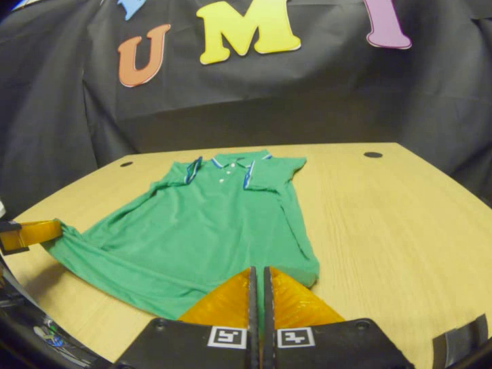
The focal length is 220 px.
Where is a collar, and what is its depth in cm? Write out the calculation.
Location: (222, 159)
Endpoints: (212, 162), (271, 157)
Size in the image = sqrt((271 - 212)^2 + (162 - 157)^2) = 59 px
Actual size: about 16.7 cm
Depth = focal length * actual size / size in the image = 220 * 16.7 / 59 = 62.3 cm
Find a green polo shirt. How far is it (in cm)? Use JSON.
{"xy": [210, 225], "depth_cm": 33.3}
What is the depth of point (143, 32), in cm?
64.6
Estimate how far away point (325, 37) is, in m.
0.515
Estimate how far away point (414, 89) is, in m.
0.506
